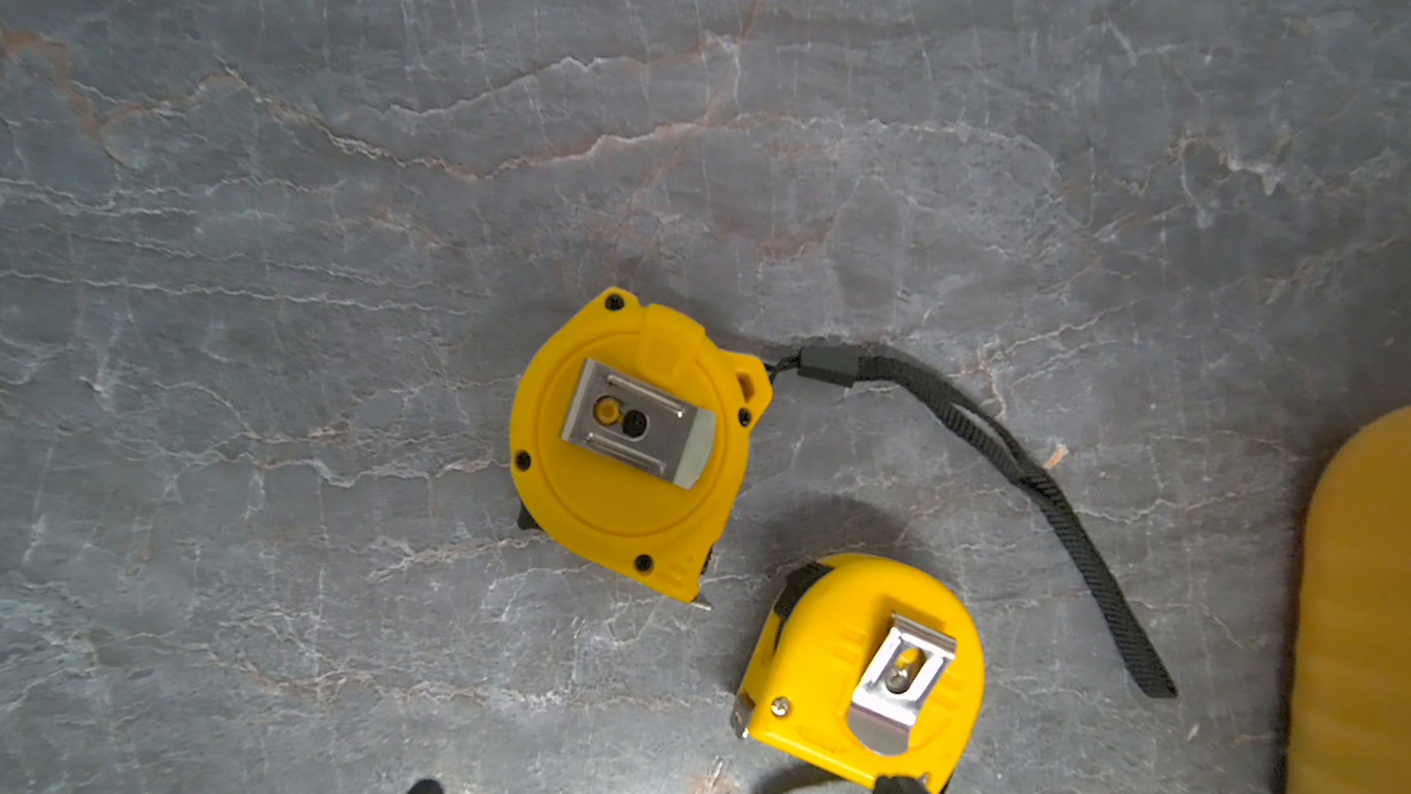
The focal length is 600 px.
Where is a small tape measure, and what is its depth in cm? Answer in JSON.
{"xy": [863, 687], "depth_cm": 15.2}
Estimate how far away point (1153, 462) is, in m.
0.185
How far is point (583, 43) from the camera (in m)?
0.166
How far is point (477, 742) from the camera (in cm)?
16.5
